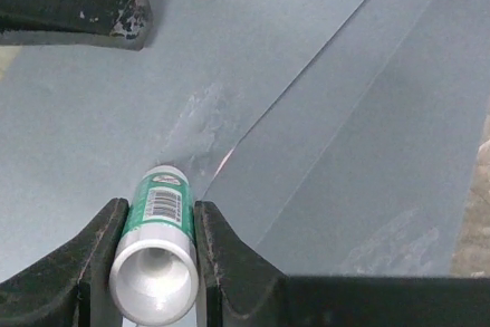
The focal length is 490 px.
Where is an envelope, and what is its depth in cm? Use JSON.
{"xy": [310, 75], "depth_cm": 17.2}
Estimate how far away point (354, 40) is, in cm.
17.0
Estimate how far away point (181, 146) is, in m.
0.175
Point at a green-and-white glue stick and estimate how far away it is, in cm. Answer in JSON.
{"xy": [152, 278], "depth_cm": 11.3}
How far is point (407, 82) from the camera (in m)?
0.172
